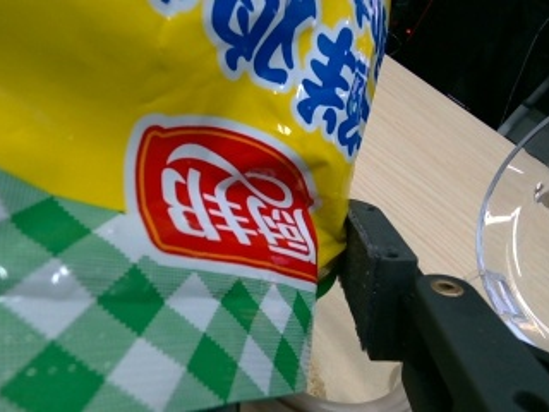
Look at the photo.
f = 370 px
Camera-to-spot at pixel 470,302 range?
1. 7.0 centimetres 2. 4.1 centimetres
1
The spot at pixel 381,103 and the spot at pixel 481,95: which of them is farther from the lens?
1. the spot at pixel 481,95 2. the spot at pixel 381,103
1
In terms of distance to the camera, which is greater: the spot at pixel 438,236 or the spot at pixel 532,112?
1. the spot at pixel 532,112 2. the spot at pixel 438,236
1
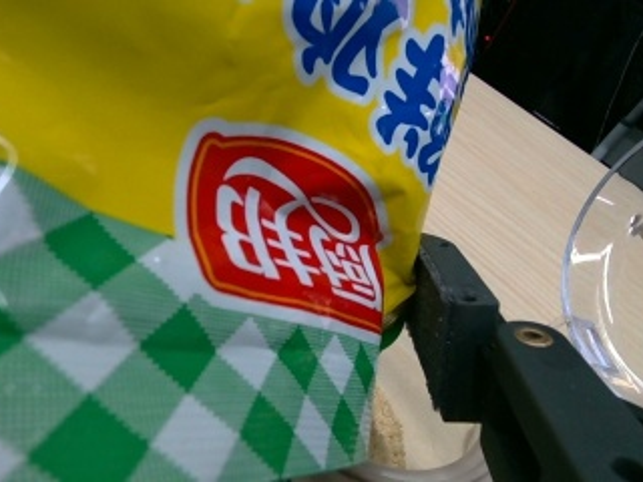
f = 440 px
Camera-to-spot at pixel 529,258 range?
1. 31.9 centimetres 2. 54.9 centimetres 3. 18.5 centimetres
1
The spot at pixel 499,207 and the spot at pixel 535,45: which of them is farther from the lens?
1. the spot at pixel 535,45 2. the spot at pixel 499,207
1
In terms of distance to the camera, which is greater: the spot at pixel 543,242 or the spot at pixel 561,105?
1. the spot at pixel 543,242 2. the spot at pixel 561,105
2
